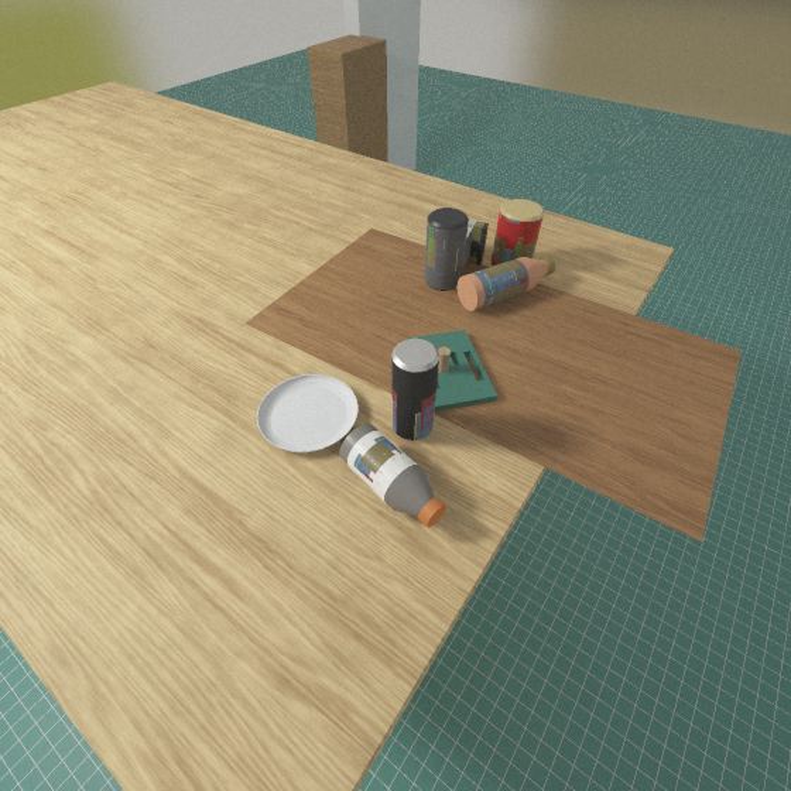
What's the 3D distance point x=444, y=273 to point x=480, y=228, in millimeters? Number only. 114
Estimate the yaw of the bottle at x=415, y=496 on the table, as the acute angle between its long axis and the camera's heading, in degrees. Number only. 43
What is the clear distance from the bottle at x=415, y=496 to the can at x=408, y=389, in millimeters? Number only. 27
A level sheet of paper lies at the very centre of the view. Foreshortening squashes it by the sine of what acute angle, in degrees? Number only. 48
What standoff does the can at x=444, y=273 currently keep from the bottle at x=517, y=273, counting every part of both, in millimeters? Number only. 22
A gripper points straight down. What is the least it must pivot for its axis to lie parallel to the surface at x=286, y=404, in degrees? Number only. 89
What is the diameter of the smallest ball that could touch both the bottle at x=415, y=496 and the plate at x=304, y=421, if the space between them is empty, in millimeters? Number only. 27
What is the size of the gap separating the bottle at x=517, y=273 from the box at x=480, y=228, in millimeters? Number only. 63
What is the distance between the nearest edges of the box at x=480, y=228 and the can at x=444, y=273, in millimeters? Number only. 45
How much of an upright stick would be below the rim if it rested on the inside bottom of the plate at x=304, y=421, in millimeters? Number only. 11
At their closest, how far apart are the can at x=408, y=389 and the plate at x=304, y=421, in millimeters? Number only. 47
